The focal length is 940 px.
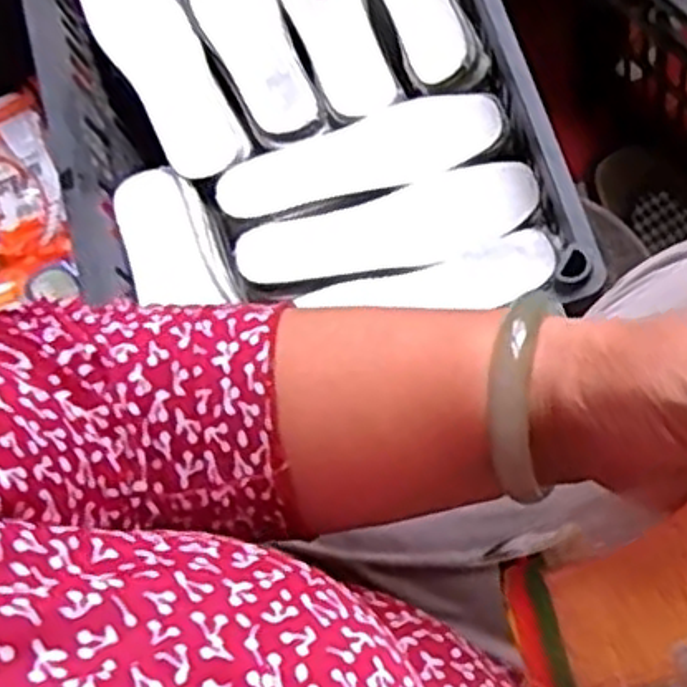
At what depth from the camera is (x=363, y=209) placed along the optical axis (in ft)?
2.496

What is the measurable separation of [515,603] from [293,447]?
0.105 meters

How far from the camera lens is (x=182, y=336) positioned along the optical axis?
0.365m

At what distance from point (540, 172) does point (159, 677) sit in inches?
21.41

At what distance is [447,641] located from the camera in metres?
0.350

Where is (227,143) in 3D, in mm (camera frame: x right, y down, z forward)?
(-86, -159, 822)

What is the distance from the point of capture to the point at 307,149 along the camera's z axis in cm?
79.5

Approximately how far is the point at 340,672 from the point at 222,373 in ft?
0.412

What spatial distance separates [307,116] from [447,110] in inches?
4.64

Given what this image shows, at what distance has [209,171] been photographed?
82.4 cm

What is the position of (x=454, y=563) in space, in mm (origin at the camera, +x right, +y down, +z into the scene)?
(52, 103, 430)

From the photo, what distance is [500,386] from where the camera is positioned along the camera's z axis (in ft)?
1.031

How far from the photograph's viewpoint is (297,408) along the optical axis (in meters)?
0.340

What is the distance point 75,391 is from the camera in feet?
1.127

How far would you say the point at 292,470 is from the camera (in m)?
0.343

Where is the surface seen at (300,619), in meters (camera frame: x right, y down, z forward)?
(-0.012, 0.082, 0.278)

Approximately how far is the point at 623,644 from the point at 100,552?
0.174 metres
